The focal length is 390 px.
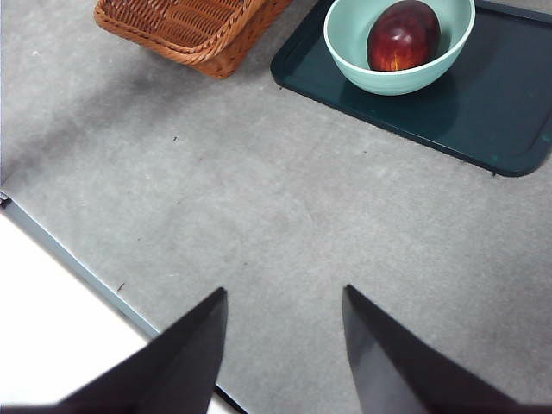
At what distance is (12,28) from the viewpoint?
582mm

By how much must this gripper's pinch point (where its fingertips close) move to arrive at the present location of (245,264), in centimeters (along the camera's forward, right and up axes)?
(20.5, -3.3, -2.0)

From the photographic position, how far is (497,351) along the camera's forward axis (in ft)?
0.848

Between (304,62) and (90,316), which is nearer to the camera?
(90,316)

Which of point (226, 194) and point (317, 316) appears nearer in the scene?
point (317, 316)

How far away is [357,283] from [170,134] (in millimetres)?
250

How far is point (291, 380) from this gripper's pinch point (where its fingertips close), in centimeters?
18.8

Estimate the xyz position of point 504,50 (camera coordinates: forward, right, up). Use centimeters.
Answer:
(34.7, 19.7, 13.9)

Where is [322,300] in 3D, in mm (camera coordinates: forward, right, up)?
(301, 30, -73)

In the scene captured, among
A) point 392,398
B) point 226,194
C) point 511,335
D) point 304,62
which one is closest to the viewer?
point 392,398

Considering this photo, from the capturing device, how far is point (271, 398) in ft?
0.925

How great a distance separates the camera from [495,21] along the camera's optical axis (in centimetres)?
36.3

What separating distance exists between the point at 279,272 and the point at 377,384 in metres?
0.231

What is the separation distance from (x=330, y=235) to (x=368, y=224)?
3.2 cm

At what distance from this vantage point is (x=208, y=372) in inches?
3.97

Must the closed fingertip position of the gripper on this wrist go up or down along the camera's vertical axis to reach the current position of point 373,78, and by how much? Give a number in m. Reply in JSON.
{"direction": "up", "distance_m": 0.131}

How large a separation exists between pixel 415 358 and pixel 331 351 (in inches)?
8.59

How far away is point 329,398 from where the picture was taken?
272 millimetres

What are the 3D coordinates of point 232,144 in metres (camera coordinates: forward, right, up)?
(0.385, -0.050, 0.061)

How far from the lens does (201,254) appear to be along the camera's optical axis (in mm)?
343

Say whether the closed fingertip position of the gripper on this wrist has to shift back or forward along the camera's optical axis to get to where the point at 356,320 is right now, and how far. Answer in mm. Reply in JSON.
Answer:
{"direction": "back", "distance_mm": 23}

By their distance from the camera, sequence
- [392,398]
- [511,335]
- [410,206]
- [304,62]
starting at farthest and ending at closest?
[304,62]
[410,206]
[511,335]
[392,398]

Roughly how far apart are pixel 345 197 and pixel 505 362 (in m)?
0.163

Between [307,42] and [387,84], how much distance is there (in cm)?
13.8

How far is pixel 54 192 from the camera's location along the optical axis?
420mm

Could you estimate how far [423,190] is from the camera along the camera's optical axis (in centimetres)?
31.7

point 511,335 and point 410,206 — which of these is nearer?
point 511,335
